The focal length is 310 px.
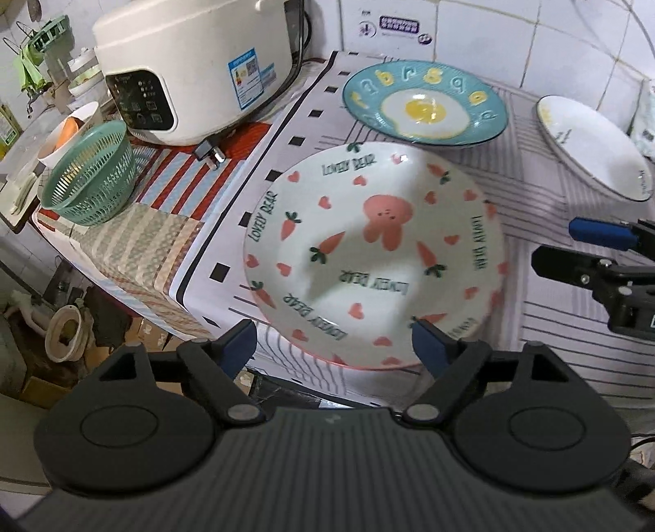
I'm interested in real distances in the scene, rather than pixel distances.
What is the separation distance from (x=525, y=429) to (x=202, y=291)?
24.9cm

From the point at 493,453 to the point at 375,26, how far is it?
515 mm

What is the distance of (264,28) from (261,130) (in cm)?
13.2

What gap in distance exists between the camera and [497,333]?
199mm

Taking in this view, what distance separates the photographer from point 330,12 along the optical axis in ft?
1.231

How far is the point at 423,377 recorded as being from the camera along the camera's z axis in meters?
0.192

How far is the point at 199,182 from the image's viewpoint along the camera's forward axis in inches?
12.47

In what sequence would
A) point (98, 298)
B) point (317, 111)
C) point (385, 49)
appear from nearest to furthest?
point (317, 111)
point (385, 49)
point (98, 298)

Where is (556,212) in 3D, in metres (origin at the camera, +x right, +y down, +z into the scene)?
(0.230, -0.040, 0.247)

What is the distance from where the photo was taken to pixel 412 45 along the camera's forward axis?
1.267 feet

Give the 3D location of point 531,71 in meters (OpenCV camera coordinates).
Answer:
(0.311, -0.281, 0.335)

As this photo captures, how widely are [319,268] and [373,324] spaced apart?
6.1 cm

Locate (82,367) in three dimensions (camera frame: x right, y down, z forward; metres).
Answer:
(-1.145, 0.532, 0.981)

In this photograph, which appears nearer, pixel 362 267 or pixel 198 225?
pixel 362 267

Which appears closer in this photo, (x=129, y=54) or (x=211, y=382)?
(x=211, y=382)

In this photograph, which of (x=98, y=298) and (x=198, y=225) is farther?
(x=98, y=298)

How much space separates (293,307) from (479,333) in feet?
0.452

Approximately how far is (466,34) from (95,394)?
528 millimetres

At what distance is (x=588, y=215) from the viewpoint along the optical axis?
0.241 meters

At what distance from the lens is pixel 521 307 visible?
0.206 m

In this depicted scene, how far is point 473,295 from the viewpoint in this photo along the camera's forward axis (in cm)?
19.7

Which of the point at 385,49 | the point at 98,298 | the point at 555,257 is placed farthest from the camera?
the point at 98,298

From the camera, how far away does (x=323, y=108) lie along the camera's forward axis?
0.355 meters
